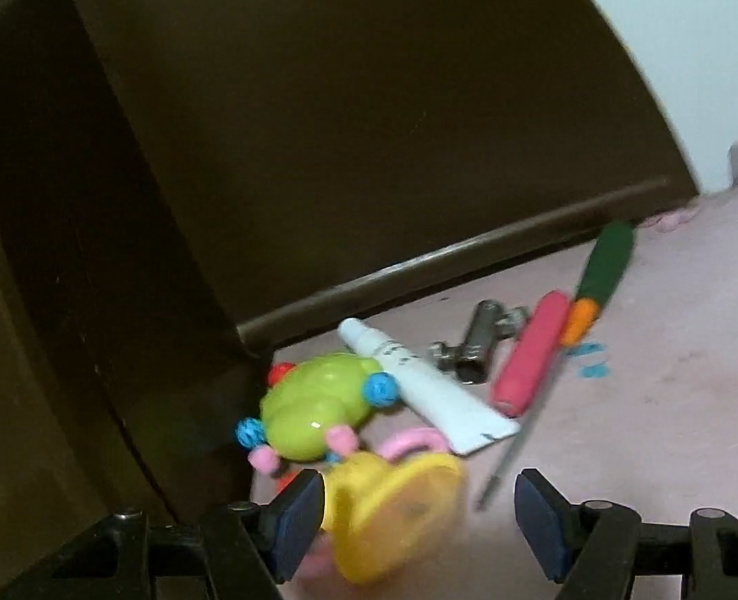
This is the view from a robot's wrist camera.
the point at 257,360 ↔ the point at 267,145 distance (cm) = 14.0
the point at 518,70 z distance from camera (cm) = 26.7
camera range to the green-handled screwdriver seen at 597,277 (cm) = 26.1
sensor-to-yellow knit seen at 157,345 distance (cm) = Not visible.
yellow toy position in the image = 394,518
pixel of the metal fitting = 480,335
